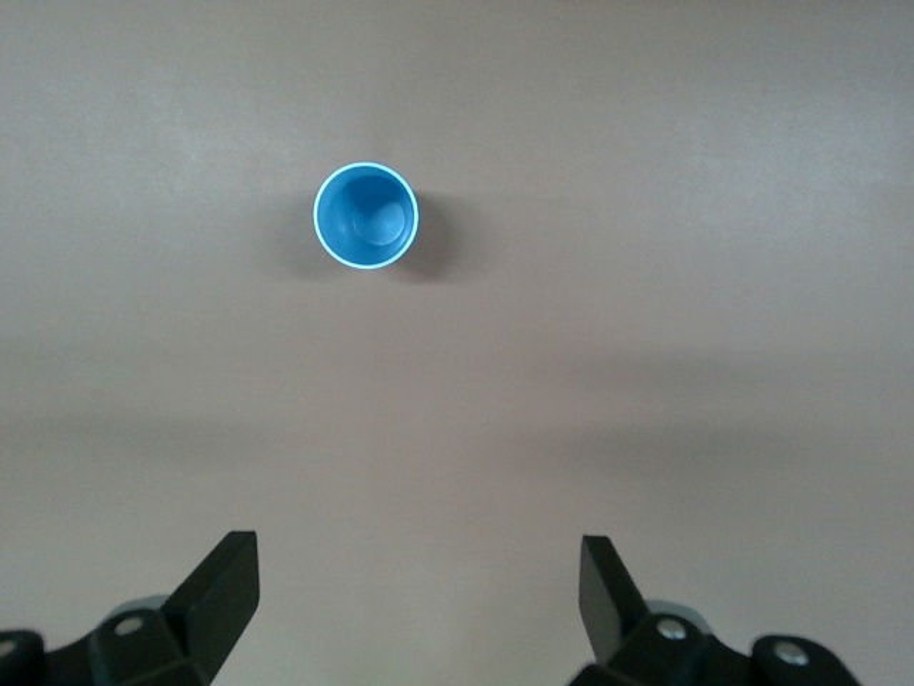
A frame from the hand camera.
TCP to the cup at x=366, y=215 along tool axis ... 0.38 meters
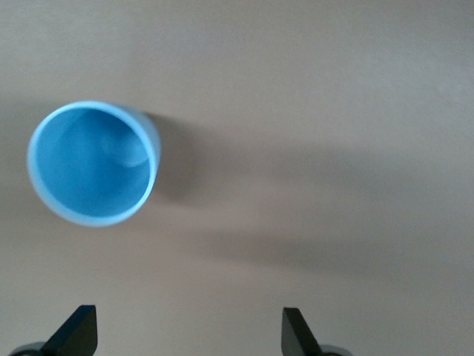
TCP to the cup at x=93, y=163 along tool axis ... 0.12 meters
